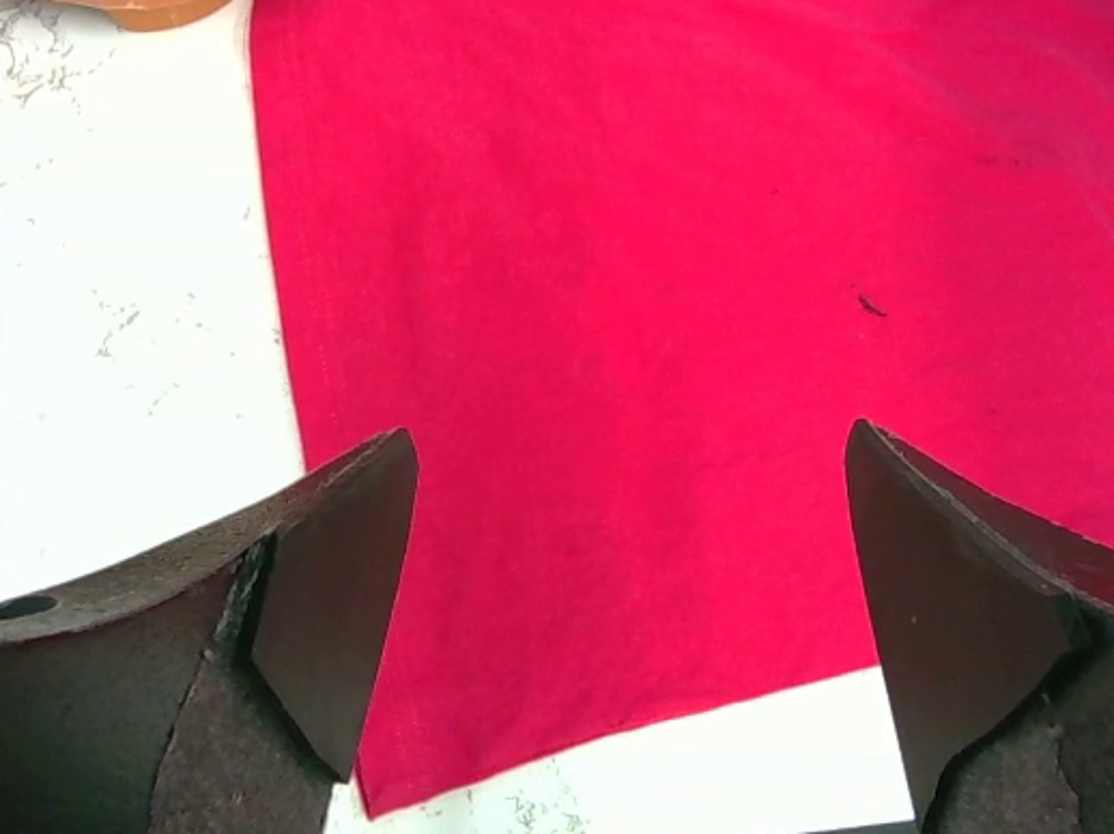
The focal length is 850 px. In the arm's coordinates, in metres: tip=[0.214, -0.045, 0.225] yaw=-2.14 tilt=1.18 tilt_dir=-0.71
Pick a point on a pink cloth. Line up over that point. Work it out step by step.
Pink cloth: pixel (678, 168)
Spot straight below the gripper: (469, 529)
Offset right in the image ~ 0.093 m
Offset up in the image ~ 0.175 m
Image right, in the arm's axes = (cos(yaw), sin(yaw)) = (cos(-2.14), sin(-2.14)) = (-0.539, -0.842)
Image up, in the arm's axes = (-sin(yaw), cos(yaw)) = (0.842, -0.539)
Move = offset right * image right + offset up * image up = 0.093 * (-0.539, -0.842) + 0.175 * (0.842, -0.539) = (0.097, -0.173) m
Target = tip + move = (0.214, -0.045) + (0.097, -0.173) = (0.311, -0.218) m
Distance to move = sqrt(0.097**2 + (-0.173)**2) = 0.198 m
Lined up already (within 0.02 m)? 0.198 >= 0.02, so no
